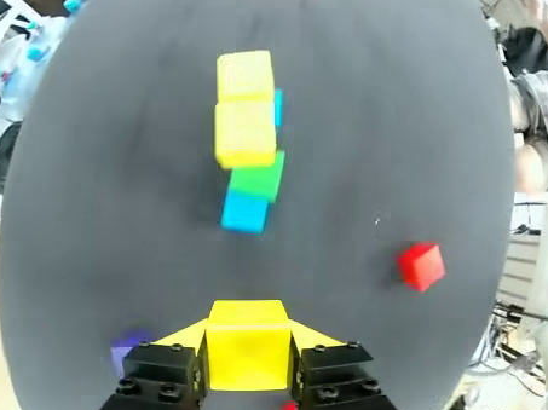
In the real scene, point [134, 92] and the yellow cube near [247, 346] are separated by 25.7 cm, point to point.
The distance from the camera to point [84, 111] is 21.6 cm.
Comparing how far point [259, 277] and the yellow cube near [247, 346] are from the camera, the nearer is the yellow cube near [247, 346].
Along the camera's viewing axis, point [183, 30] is 22.8 cm out.
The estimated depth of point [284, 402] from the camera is 20.4 cm.
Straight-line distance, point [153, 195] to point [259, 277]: 12.1 cm.
